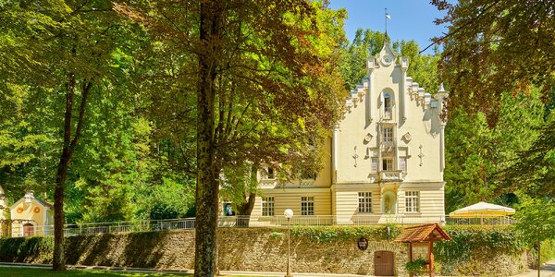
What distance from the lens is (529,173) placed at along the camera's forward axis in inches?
362

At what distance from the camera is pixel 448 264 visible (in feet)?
90.8

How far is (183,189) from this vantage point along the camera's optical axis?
3853 centimetres

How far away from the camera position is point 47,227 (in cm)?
3475

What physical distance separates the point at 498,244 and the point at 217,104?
17.1 m

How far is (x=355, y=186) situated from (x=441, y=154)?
600 centimetres

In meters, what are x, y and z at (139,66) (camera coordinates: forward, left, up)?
(16.61, 4.23, 2.22)

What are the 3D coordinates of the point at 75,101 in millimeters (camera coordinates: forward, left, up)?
(22594, 8400, 1557)

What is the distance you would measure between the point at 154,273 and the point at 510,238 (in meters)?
17.7

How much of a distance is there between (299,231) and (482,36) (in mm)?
21155

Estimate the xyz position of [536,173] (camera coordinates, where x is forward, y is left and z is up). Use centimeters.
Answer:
(949, -451, -61)

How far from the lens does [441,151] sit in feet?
117

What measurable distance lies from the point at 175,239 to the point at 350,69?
2668 cm

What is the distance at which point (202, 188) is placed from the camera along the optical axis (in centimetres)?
1224

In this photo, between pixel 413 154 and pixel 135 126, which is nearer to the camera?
pixel 135 126

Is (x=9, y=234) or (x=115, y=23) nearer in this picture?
(x=115, y=23)

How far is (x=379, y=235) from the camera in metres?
28.6

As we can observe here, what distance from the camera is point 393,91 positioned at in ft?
119

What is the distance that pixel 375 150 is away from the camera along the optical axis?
36094 millimetres

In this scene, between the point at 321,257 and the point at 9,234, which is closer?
the point at 321,257

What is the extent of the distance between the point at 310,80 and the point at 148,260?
55.7ft

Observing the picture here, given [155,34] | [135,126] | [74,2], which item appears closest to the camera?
[155,34]

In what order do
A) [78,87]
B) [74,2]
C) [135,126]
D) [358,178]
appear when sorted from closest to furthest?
[74,2] < [78,87] < [135,126] < [358,178]
